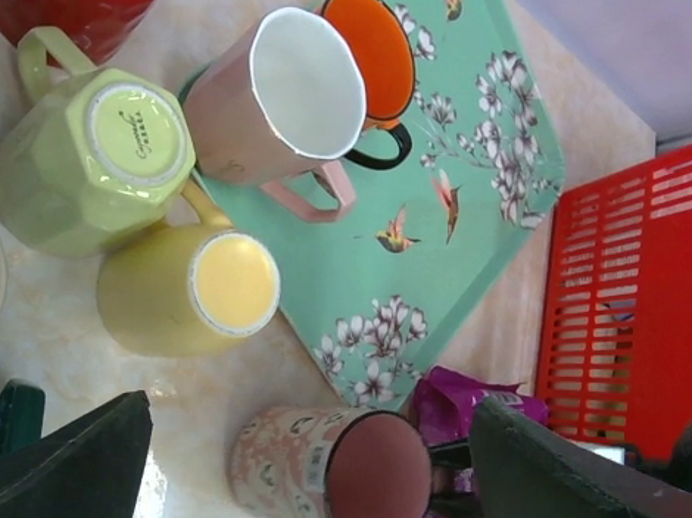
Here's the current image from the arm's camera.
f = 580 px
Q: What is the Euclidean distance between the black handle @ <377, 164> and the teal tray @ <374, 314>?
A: 0.127 m
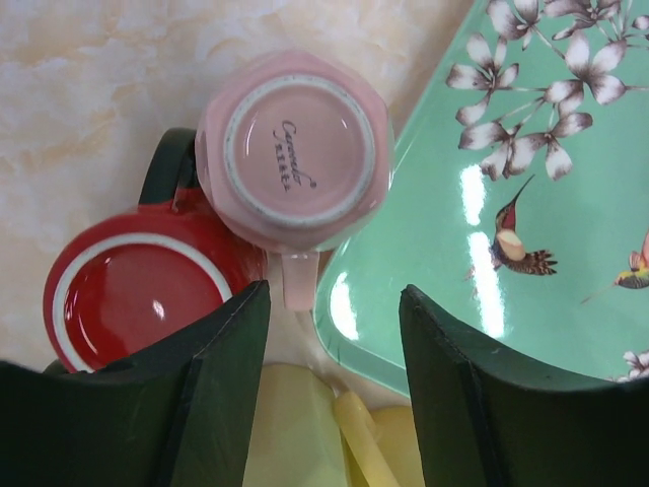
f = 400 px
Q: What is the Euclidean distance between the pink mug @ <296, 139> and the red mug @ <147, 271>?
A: 0.078 m
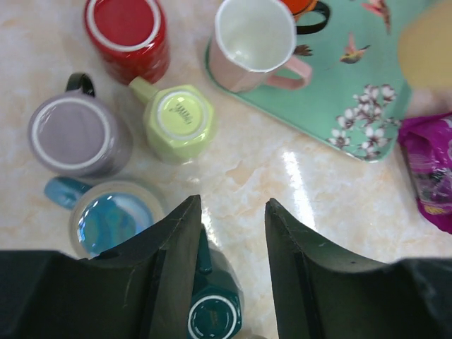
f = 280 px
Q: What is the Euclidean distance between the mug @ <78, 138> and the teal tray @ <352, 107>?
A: 0.368 m
